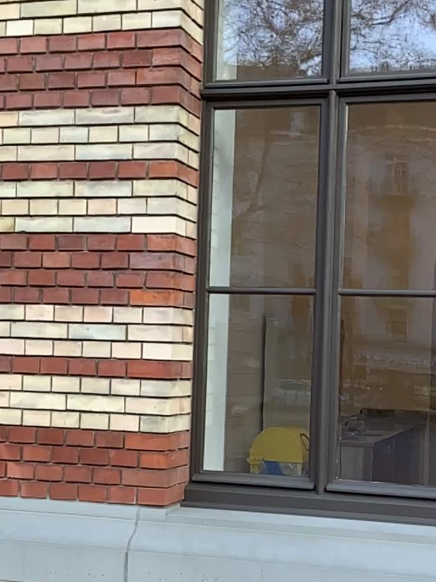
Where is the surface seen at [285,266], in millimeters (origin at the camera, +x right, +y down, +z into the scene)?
(297, -110, 4485)

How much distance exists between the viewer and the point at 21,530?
3.96 m

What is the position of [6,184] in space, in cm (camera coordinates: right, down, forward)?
(-85, -43, 417)

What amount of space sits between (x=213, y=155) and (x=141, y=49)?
651 millimetres

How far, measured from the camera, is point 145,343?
3934 millimetres

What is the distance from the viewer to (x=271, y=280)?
445 cm

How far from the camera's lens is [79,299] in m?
4.05

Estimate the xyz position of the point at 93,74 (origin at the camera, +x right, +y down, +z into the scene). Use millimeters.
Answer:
(-491, -855, 4077)

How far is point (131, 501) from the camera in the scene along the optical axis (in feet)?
12.8

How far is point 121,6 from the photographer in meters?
4.06

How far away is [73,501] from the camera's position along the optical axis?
397 centimetres

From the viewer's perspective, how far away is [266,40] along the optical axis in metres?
4.53

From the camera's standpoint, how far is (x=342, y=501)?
150 inches
